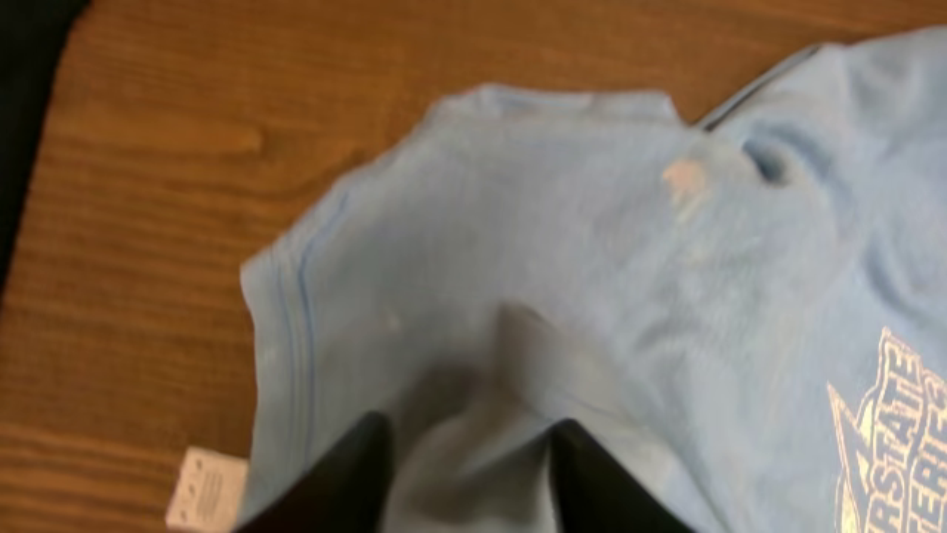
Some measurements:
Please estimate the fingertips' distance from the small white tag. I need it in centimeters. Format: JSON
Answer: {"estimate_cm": 12.5}
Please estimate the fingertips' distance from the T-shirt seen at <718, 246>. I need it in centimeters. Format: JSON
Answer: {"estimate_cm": 12.5}
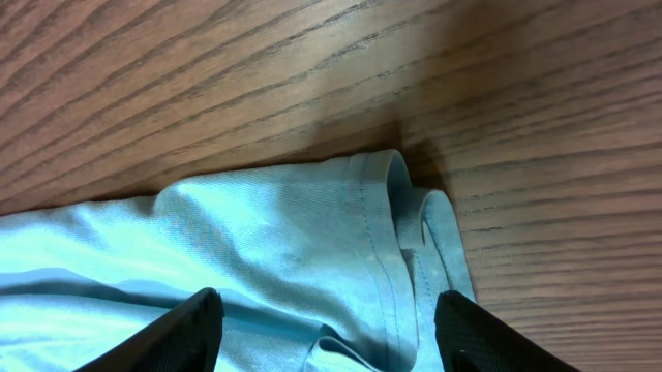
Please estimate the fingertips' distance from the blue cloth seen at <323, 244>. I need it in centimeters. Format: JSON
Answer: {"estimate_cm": 3.9}
